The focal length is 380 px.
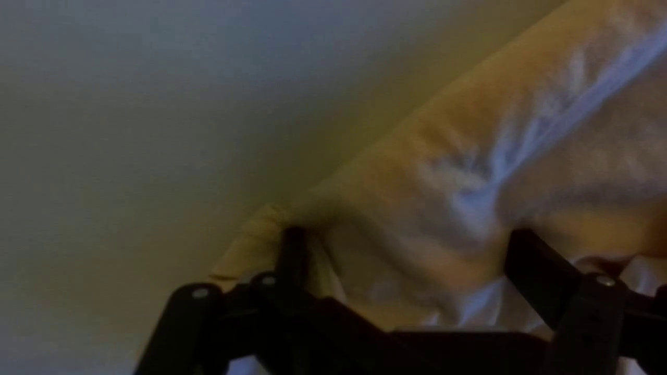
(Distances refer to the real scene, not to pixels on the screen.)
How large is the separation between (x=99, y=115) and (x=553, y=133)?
157 millimetres

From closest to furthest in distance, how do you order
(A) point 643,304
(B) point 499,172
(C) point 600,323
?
(C) point 600,323, (A) point 643,304, (B) point 499,172

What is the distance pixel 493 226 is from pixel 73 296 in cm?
19.0

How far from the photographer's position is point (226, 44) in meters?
0.12

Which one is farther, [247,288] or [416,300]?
[416,300]

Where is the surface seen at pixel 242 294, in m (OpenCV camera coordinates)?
(-0.028, 0.032, 0.115)

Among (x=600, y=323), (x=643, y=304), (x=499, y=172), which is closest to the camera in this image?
(x=600, y=323)

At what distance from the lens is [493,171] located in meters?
0.14

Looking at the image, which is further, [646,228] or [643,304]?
[646,228]

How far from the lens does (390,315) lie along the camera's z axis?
6.14 inches

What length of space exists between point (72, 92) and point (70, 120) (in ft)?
0.04

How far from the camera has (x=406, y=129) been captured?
134 millimetres

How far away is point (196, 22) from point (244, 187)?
2.40 inches

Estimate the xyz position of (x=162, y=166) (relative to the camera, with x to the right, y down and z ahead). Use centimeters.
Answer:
(-6.5, -0.8, 14.3)

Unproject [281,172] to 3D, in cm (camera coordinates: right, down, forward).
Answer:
(-2.1, -0.7, 14.7)

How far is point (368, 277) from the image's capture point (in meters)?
0.15

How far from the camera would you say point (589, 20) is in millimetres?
119

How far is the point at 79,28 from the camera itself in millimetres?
114

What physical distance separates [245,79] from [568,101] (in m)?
0.11

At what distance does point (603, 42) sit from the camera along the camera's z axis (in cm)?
12.0

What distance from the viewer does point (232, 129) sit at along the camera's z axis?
0.14 metres

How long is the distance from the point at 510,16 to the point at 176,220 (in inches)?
5.62
